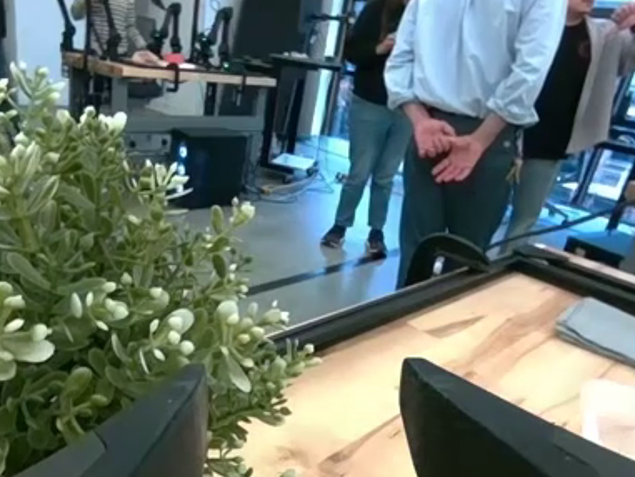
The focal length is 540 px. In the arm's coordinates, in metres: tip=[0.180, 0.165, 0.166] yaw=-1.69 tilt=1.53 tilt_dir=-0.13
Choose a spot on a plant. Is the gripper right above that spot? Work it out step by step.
Plant: at (0, 294)
Going straight down, the gripper lands: below the image
Gap right in the image ~ -0.059 m
Gap up in the image ~ -0.002 m
Image right, in the arm's axes = (cos(yaw), sin(yaw)) = (cos(-1.69), sin(-1.69)) = (-0.119, -0.993)
Image up, in the arm's axes = (-sin(yaw), cos(yaw)) = (0.993, -0.119)
Move = gap right * image right + gap up * image up = -0.059 * (-0.119, -0.993) + (-0.002) * (0.993, -0.119) = (0.005, 0.059) m
Target = tip + move = (0.180, 0.165) + (0.005, 0.059) = (0.185, 0.224) m
Distance to move = sqrt(0.005**2 + 0.059**2) = 0.059 m
Lined up (within 0.02 m)? 0.059 >= 0.02, so no
